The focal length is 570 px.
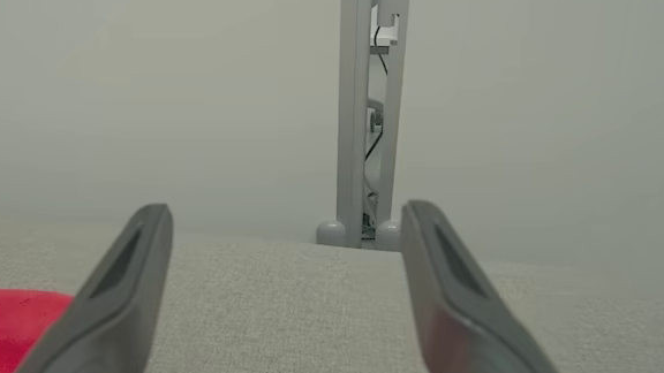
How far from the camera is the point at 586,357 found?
32.3 cm

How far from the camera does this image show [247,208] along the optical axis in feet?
2.409

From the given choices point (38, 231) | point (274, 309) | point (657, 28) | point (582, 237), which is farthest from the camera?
point (582, 237)

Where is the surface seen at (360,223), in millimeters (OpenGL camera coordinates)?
(35, -48, -746)

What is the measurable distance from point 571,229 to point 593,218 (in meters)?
0.028

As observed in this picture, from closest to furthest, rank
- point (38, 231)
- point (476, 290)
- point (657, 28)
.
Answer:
1. point (476, 290)
2. point (38, 231)
3. point (657, 28)

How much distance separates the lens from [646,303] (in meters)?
0.385

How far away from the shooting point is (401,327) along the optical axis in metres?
0.337

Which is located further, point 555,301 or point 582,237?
point 582,237

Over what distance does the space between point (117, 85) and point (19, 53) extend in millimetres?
129

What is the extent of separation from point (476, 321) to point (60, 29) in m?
0.698

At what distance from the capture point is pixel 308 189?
719 millimetres

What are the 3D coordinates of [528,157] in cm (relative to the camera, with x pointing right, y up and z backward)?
(22.5, 3.5, -68.3)

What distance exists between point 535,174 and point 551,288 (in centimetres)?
31.7

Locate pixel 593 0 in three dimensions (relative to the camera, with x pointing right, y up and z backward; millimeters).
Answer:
(267, 192, -604)

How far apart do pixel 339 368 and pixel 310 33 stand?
43.4 centimetres

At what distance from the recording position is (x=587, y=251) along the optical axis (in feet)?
2.375

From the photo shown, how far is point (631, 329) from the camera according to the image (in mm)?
353

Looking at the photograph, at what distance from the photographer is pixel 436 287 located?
0.085m

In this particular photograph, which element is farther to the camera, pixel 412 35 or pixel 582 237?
pixel 582 237

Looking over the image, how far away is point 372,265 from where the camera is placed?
16.44 inches

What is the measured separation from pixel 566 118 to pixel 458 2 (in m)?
0.178
